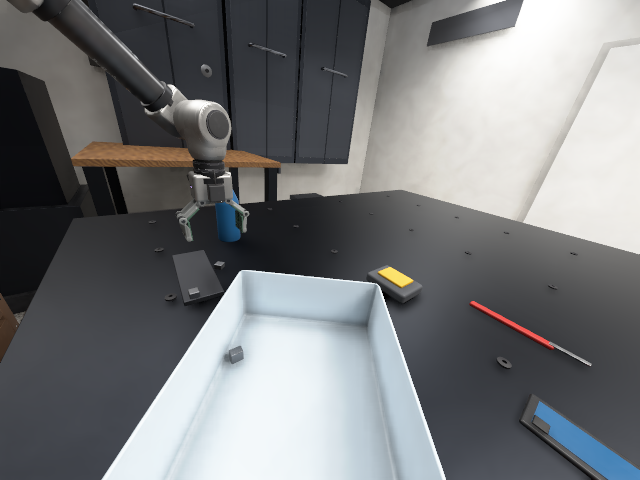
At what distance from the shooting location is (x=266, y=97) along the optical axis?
237.6 cm

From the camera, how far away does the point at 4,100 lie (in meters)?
1.147

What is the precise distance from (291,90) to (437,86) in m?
2.087

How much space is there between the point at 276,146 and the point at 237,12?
3.737 ft

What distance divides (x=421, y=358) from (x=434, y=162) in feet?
11.669

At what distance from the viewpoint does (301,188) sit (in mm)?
3715

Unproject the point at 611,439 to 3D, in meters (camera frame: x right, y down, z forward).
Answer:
(0.414, 0.283, 0.320)

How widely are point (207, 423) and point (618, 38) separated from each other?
374.1 cm

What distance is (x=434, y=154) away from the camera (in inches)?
130.40

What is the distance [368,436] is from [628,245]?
3241 millimetres

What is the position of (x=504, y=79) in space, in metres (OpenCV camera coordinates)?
(2.097, -1.824, 2.565)

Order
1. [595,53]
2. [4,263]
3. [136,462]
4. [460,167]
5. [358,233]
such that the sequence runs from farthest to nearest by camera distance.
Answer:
[460,167]
[595,53]
[4,263]
[358,233]
[136,462]

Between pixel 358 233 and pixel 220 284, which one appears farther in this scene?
pixel 358 233

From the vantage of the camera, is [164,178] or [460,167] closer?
[164,178]

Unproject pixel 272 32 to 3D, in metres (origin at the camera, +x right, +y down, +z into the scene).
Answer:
(-0.460, -2.011, 2.187)

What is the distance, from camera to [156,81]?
0.409m

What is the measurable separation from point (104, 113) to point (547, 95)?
171.58 inches

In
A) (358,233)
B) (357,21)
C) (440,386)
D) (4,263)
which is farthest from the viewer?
(357,21)

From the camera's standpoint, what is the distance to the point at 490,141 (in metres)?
2.767

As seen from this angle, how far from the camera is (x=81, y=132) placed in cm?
204.8

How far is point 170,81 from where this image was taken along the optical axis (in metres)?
1.888

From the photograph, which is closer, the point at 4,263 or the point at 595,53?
the point at 4,263

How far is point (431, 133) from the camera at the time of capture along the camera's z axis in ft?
10.802
